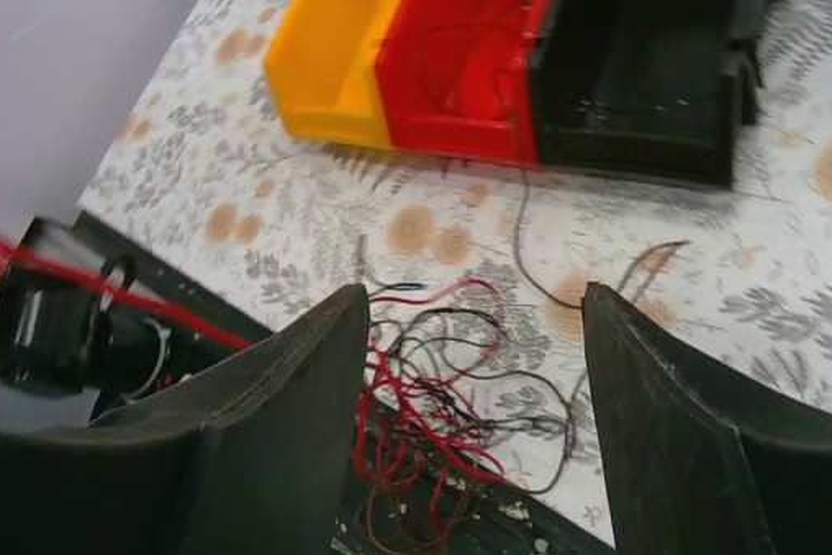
Check the distance from my fingertips to the yellow bin at (325,46). Answer in inches.
Answer: around 17.6 inches
Left of the end effector or right of it, where's the black open-topped plastic bin at (646,71)?
Answer: right
How far in front of the end effector tip, along its axis, is the black open-topped plastic bin at (646,71) (inches)?
Answer: around 10.4 inches
